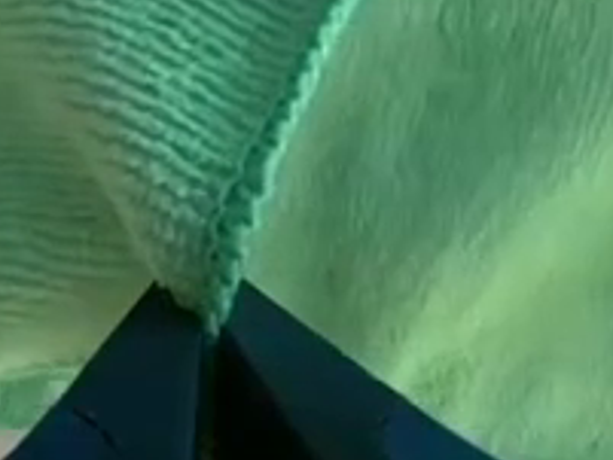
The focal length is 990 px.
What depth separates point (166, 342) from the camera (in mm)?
87

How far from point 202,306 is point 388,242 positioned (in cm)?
7.5

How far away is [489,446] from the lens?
184 millimetres

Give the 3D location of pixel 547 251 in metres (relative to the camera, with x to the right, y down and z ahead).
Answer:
(0.039, 0.003, 0.179)

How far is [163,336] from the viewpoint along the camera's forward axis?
0.089 m

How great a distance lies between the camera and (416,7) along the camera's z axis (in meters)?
0.164

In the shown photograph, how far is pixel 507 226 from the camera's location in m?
0.173

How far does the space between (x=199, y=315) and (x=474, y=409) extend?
0.096 metres

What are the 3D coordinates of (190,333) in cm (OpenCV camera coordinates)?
(-1.1, 0.9, 9.1)

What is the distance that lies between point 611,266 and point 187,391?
123 mm

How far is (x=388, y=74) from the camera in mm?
164

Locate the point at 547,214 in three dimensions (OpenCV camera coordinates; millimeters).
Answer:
(39, -3, 175)

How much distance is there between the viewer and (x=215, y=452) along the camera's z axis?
3.67 inches

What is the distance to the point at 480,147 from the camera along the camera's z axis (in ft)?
0.555

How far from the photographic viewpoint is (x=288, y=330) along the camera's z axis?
0.303 ft
